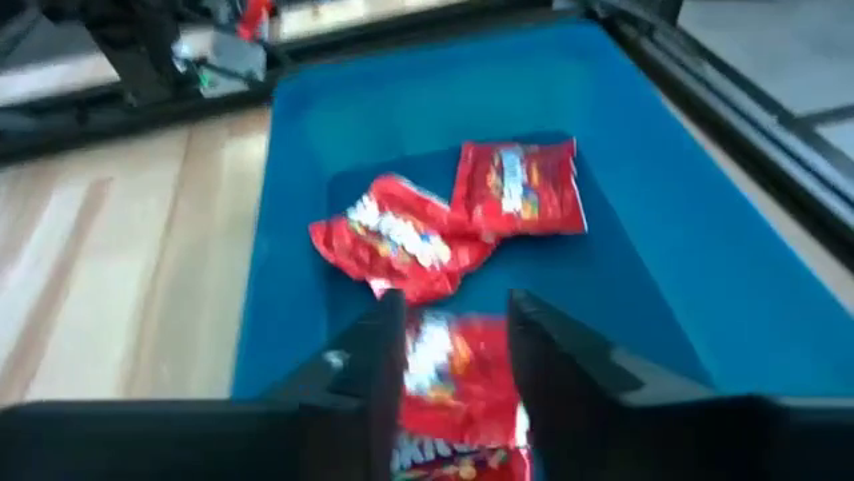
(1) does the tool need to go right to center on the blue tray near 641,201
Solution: yes
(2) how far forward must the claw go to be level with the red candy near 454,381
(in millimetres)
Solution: about 46 mm
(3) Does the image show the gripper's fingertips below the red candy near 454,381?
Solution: no
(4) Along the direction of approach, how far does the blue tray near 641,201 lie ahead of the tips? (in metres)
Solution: about 0.12 m
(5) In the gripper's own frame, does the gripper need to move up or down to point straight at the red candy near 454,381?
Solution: down
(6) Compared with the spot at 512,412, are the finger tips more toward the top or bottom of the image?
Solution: top
